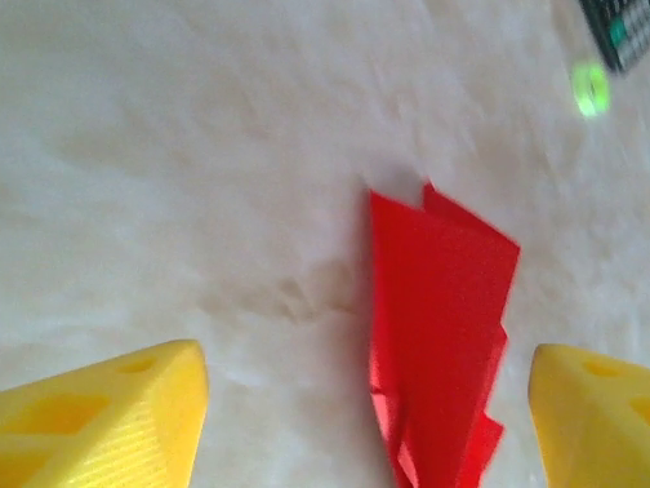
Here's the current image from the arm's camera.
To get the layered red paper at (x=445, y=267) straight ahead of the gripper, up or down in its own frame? Move the gripper down.
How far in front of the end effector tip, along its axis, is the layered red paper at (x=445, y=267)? 11.9 cm along the approach axis.
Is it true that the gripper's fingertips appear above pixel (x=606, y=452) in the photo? Yes.
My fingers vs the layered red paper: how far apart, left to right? Probably 3.5 cm to the right.
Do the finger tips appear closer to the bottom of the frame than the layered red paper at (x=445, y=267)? Yes.
